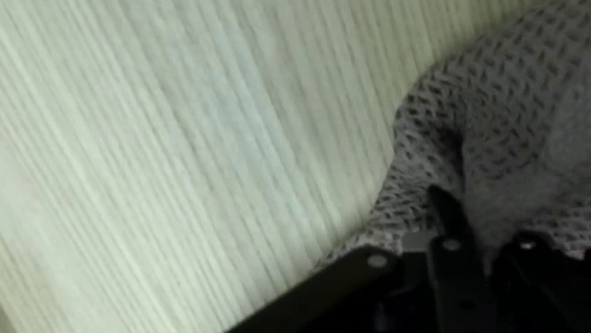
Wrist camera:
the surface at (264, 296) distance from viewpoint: 21.0 cm
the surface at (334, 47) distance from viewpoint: 16.4 cm
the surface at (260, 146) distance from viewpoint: 18.5 cm
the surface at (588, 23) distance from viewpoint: 12.8 cm
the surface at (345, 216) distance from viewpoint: 18.5 cm
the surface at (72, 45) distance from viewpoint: 19.2 cm
